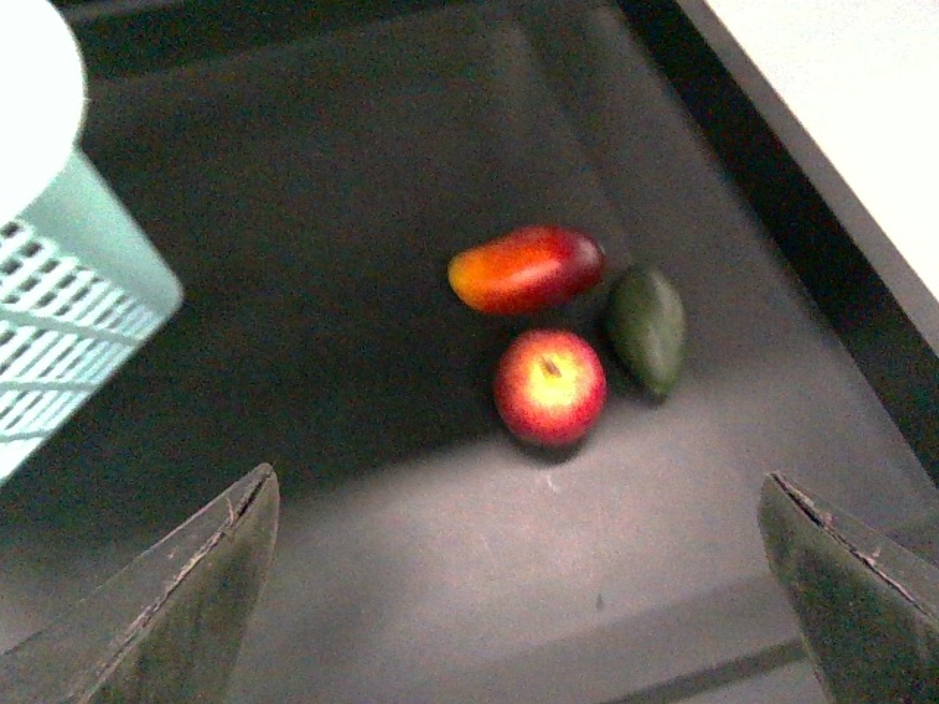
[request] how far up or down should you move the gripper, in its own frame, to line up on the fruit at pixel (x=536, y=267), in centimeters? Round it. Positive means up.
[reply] -10
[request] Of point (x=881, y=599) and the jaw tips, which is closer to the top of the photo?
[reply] the jaw tips
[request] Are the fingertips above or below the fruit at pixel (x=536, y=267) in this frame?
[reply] below
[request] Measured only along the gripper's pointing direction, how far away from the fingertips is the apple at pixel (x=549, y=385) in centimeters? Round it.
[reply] 25
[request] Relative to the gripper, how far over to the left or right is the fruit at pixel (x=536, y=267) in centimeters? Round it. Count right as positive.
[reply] 4
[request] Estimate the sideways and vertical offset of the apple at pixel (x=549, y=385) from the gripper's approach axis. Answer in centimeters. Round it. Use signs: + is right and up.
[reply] (4, -14)
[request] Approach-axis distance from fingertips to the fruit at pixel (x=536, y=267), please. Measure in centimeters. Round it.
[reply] 35
